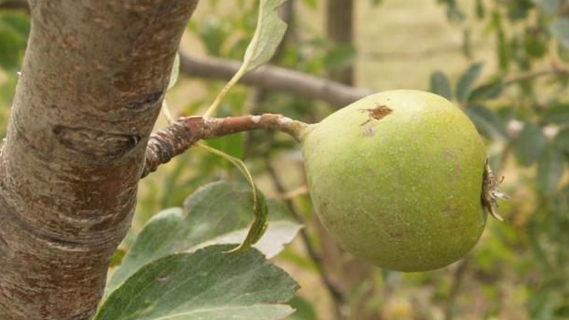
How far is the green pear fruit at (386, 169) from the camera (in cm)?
36.2
